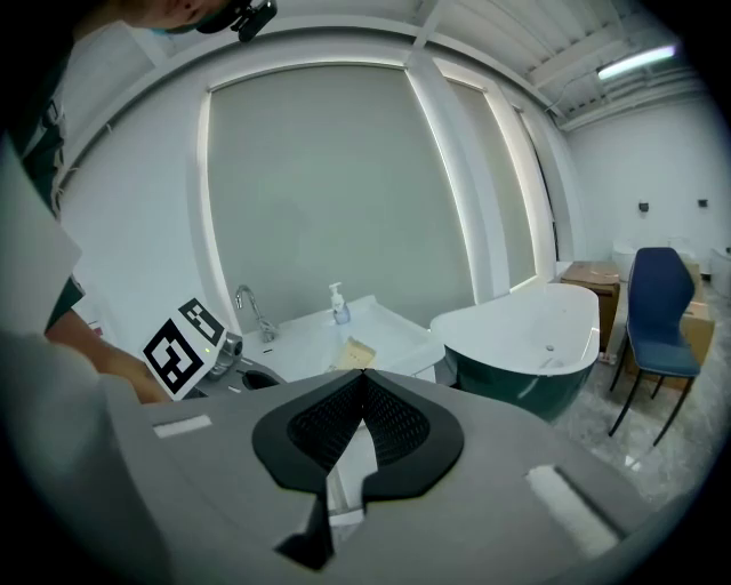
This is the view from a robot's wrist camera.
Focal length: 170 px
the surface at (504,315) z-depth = 85.6 cm.
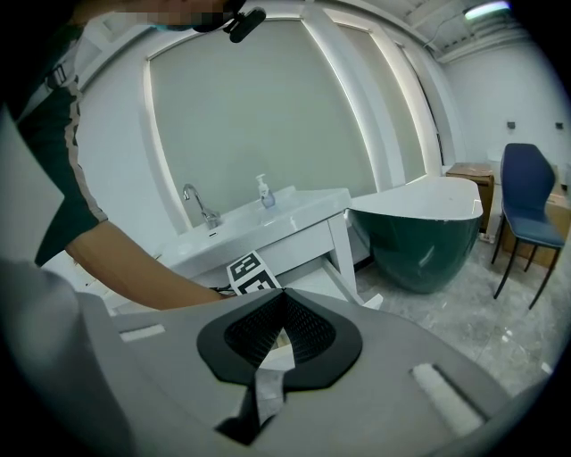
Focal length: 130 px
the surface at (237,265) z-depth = 23.9 cm.
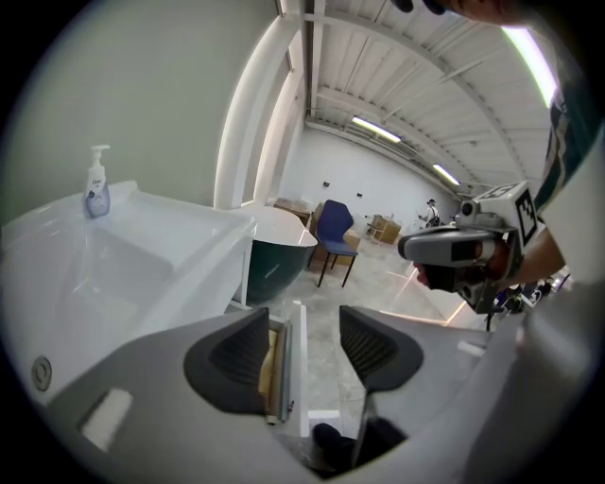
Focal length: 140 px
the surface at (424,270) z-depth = 14.5 cm.
